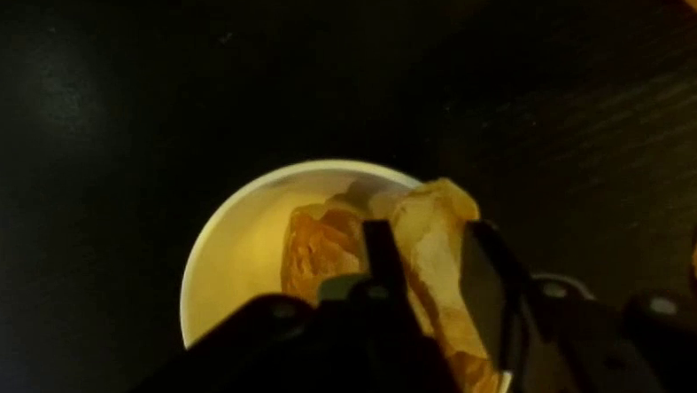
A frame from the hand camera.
(1) Which of the point at column 473, row 170 and the point at column 41, row 347 is at the greater distance from the camera?
Solution: The point at column 41, row 347
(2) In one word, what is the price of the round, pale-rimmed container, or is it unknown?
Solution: Unknown
(3) Say how far the spot at column 437, row 255 is from the point at column 285, row 110.
Solution: 0.121 metres
(4) At what distance from the camera does the spot at column 437, row 255 appear?
Solution: 0.177 metres
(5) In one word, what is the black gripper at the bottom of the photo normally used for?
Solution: Grasping
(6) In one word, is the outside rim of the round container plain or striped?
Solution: Plain
(7) Which one is more in the foreground, the point at column 562, row 47 or the point at column 438, row 216?
Solution: The point at column 438, row 216
